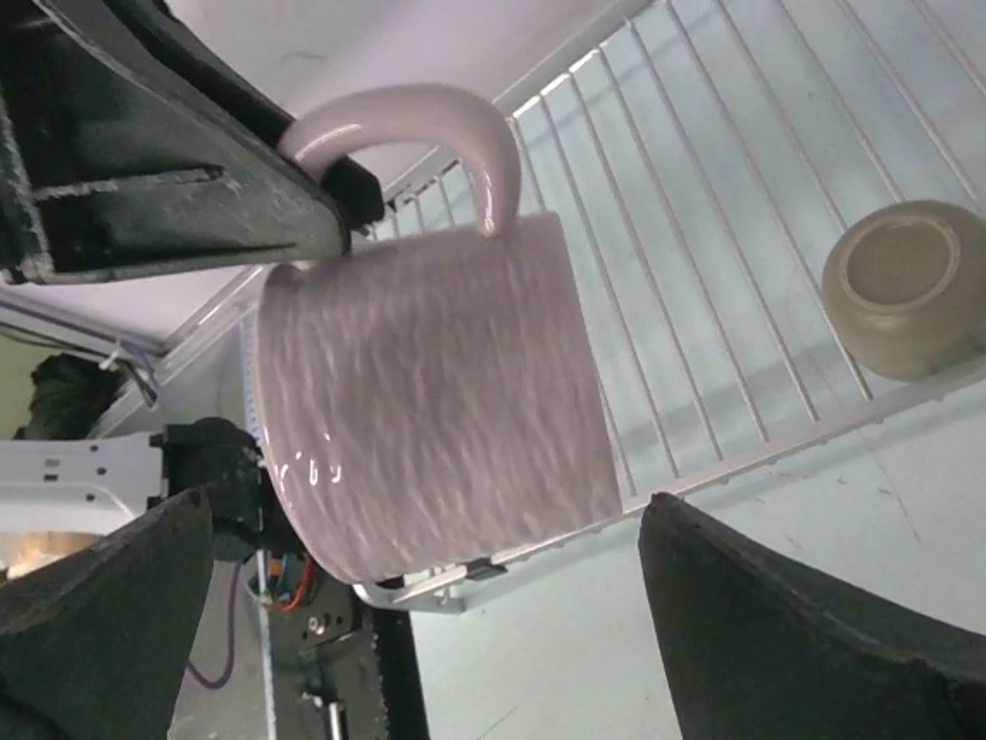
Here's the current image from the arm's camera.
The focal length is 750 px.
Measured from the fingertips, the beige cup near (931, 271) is 230 millimetres away.
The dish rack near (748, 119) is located 401 millimetres from the end effector's fingertips.
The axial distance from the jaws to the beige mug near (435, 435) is 29 millimetres.
